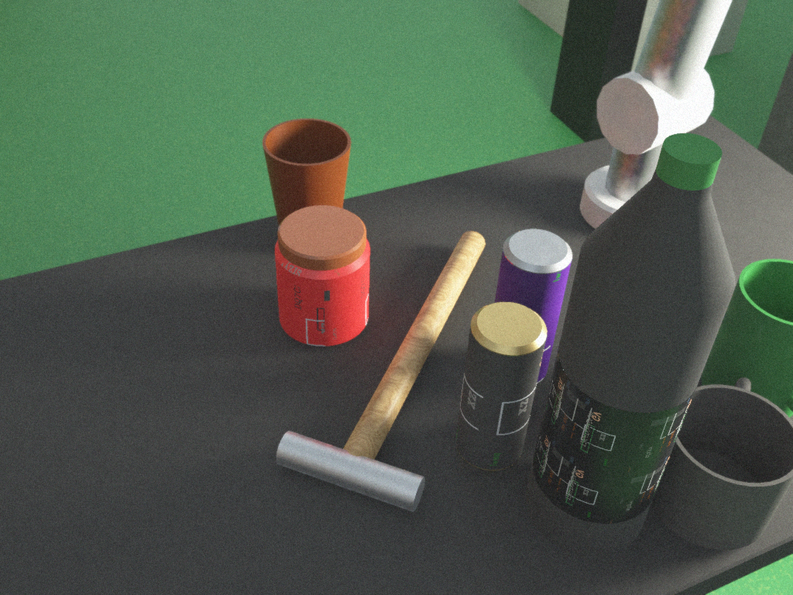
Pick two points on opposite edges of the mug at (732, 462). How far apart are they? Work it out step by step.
Real size ≈ 11.7 cm
Edge pixels: (700, 545), (759, 395)
Apparent size = √((759 - 700)² + (545 - 395)²) = 161 px
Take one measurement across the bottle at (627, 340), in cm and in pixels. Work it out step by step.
Real size ≈ 8.4 cm
Edge pixels: (565, 316), (702, 369)
Apparent size = √((702 - 565)² + (369 - 316)²) = 147 px
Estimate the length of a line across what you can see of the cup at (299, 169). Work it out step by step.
Real size ≈ 7.4 cm
Edge pixels: (268, 176), (347, 160)
Apparent size = √((347 - 268)² + (176 - 160)²) = 81 px
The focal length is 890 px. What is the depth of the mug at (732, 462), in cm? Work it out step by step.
Depth = focal length · real size / apparent size = 890 · 11.7 / 161 = 64.7 cm
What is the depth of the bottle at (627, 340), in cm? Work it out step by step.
Depth = focal length · real size / apparent size = 890 · 8.4 / 147 = 50.9 cm
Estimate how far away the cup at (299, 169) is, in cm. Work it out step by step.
Depth = focal length · real size / apparent size = 890 · 7.4 / 81 = 81.3 cm
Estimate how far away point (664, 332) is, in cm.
48.4
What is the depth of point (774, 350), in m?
0.677
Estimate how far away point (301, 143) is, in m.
0.856
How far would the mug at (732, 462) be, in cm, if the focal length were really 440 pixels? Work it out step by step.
Depth = focal length · real size / apparent size = 440 · 11.7 / 161 = 32.0 cm
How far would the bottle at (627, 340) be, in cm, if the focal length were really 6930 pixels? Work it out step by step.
Depth = focal length · real size / apparent size = 6930 · 8.4 / 147 = 396.0 cm
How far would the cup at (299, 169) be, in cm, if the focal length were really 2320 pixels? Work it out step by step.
Depth = focal length · real size / apparent size = 2320 · 7.4 / 81 = 212.0 cm
